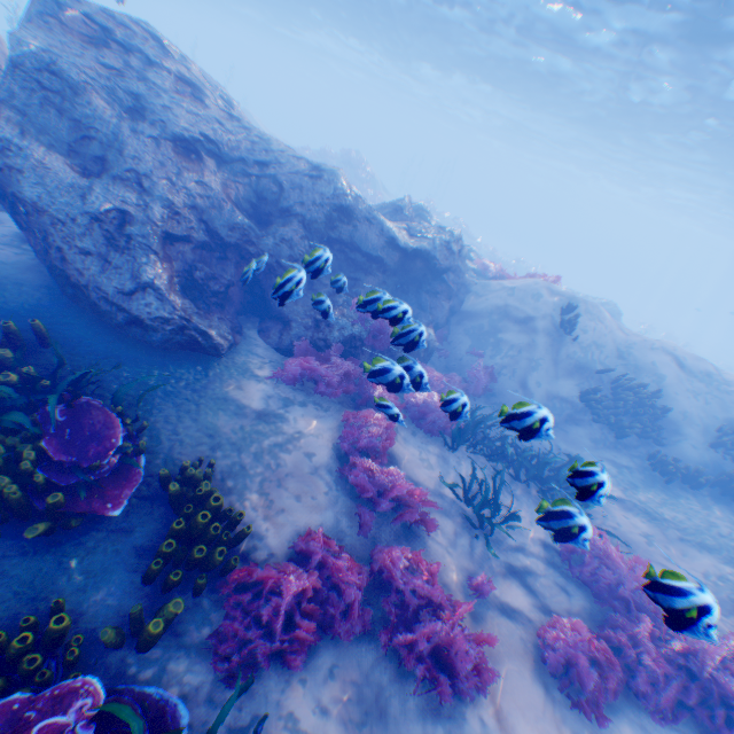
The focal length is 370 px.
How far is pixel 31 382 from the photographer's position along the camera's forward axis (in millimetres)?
4660

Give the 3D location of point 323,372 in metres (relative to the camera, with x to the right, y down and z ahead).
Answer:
(-0.84, 0.10, 7.18)

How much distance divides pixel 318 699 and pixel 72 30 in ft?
38.3

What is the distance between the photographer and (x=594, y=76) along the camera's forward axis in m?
20.5

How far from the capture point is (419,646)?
451 centimetres

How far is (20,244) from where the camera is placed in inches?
264

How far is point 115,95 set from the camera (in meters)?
7.02

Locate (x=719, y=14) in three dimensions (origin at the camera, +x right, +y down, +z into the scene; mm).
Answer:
(11786, -11786, 12266)

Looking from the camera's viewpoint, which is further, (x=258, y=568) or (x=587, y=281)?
(x=587, y=281)

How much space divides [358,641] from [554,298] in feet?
38.6

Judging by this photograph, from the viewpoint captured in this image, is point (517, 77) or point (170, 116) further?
point (517, 77)

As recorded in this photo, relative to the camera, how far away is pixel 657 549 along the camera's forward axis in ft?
25.9

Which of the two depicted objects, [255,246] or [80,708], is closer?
[80,708]

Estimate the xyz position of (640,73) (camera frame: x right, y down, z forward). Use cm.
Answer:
(1356, -1452, 1819)

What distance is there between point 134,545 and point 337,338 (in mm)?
4907

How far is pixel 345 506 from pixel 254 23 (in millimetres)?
58889

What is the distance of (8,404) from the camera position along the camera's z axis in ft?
14.1

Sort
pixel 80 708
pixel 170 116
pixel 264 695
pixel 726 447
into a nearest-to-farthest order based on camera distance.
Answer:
1. pixel 80 708
2. pixel 264 695
3. pixel 170 116
4. pixel 726 447

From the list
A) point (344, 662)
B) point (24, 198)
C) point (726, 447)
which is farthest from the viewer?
point (726, 447)

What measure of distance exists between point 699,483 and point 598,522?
4.40 meters

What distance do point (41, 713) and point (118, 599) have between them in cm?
125

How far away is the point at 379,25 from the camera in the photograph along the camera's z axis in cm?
2684

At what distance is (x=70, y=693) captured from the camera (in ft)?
9.23
